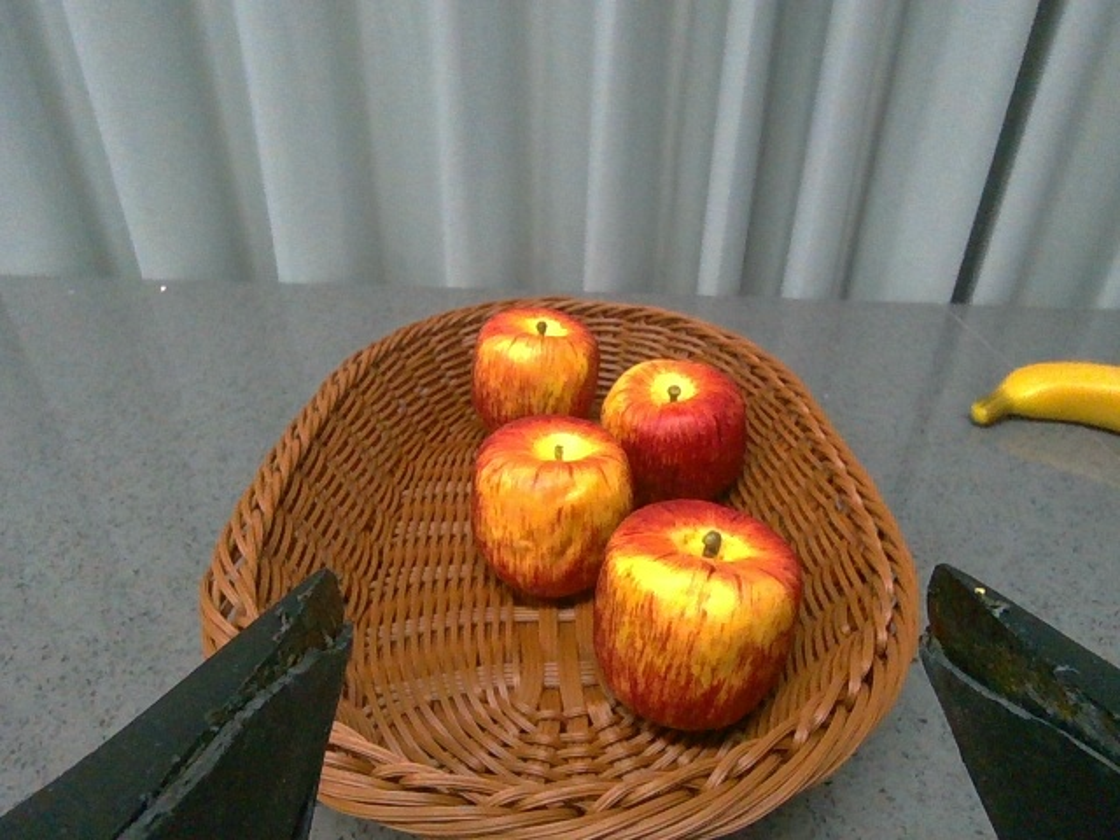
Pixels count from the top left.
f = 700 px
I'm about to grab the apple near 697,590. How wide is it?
approximately 0.062 m

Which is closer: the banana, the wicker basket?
the wicker basket

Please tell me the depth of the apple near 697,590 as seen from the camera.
approximately 0.203 m

